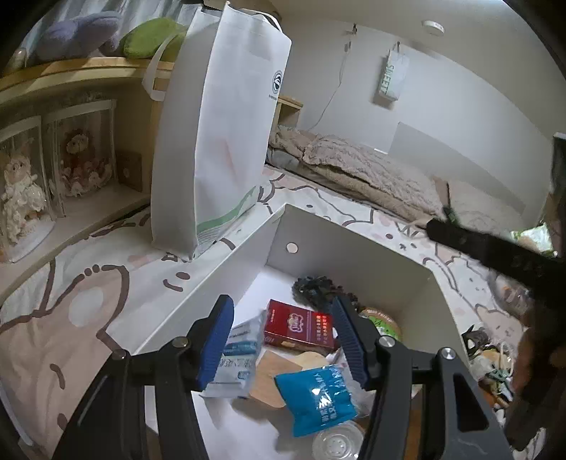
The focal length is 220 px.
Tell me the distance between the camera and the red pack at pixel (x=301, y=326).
24.6 cm
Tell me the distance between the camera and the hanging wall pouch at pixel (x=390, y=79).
84.1 cm
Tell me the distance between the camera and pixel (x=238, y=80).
24.1 cm
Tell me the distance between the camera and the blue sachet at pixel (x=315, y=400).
14.6 cm
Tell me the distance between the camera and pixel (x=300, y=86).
111.1 cm
